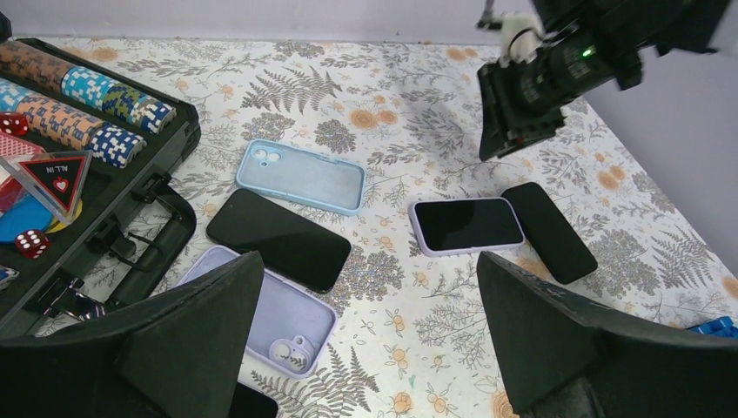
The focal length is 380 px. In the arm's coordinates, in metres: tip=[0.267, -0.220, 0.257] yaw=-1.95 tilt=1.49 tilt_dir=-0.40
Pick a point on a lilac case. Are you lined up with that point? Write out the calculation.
Lilac case: pixel (296, 321)
Where the gripper would land, going straight down: (295, 380)
Gap right in the picture ≈ -0.006 m
Gap up in the picture ≈ 0.053 m
Picture right, in the arm's axes = (cos(yaw), sin(yaw)) = (cos(-1.95), sin(-1.95)) = (-0.370, -0.929)
Picture up, in the arm's axes = (-sin(yaw), cos(yaw)) = (0.929, -0.370)
Move = gap right × picture right + gap up × picture up = -0.006 × (-0.370, -0.929) + 0.053 × (0.929, -0.370) = (0.051, -0.014) m
Goal = tip + move = (0.267, -0.220) + (0.051, -0.014) = (0.318, -0.234) m
Distance to move = √(0.051² + (-0.014)²) = 0.053 m
Lined up (within 0.02 m)? 0.053 ≥ 0.02, so no
